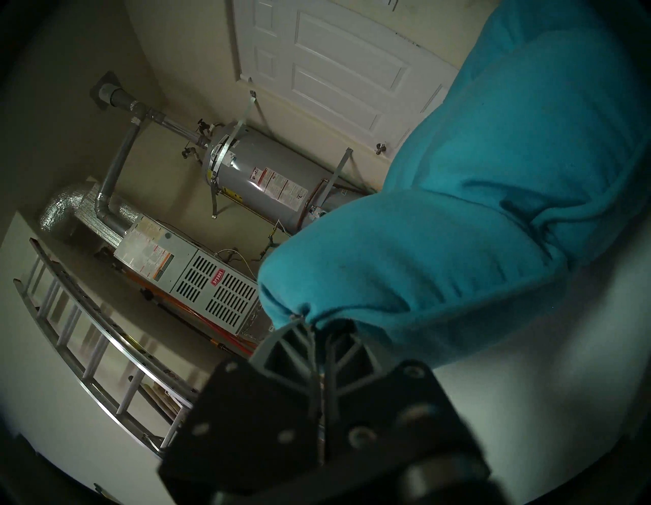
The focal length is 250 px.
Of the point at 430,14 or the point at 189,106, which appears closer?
the point at 430,14

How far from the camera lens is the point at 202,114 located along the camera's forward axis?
91.63 inches

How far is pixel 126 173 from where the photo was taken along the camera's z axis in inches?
88.05

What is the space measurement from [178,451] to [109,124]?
9.772 ft

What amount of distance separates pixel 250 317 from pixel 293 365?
5.297 ft

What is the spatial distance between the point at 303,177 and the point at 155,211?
4.996 feet

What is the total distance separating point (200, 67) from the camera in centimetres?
169.3

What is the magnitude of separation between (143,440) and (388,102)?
87.68 inches

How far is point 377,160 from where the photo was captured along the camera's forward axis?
1773 millimetres

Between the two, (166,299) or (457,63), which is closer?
(457,63)

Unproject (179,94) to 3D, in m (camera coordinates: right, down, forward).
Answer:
(-1.431, -1.549, 2.169)

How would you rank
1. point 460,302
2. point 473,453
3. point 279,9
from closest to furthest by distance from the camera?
1. point 473,453
2. point 460,302
3. point 279,9

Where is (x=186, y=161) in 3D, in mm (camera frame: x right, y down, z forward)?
(-1404, -910, 2378)

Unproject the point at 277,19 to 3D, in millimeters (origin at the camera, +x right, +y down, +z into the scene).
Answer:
(-252, -1240, 1133)

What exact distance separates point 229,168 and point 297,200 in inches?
23.32

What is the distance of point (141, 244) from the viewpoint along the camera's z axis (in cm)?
150.3

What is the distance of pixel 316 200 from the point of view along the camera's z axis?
6.124 feet

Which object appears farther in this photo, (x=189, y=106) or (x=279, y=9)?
(x=189, y=106)

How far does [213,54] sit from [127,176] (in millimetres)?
1547

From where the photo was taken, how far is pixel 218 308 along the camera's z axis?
151.3cm

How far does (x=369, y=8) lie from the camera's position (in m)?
0.878

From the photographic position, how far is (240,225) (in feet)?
7.656

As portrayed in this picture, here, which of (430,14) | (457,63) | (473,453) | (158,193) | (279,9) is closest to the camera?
(473,453)
